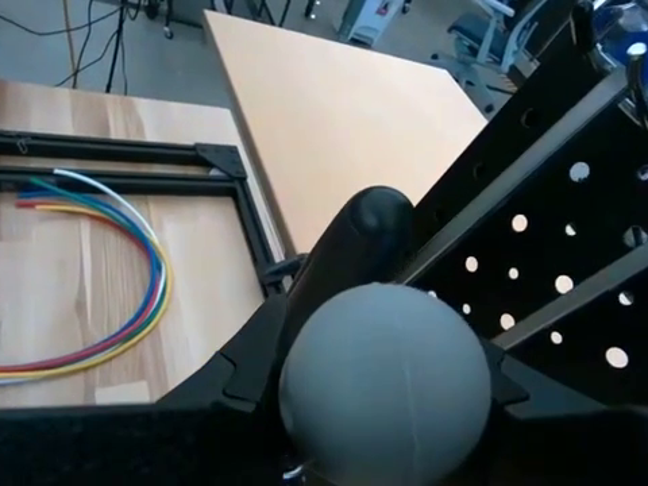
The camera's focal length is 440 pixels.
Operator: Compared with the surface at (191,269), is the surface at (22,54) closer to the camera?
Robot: no
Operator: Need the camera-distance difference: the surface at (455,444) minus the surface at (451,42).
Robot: -131 inches
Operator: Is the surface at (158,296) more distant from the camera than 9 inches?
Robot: yes
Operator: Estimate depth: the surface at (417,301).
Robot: 3 inches
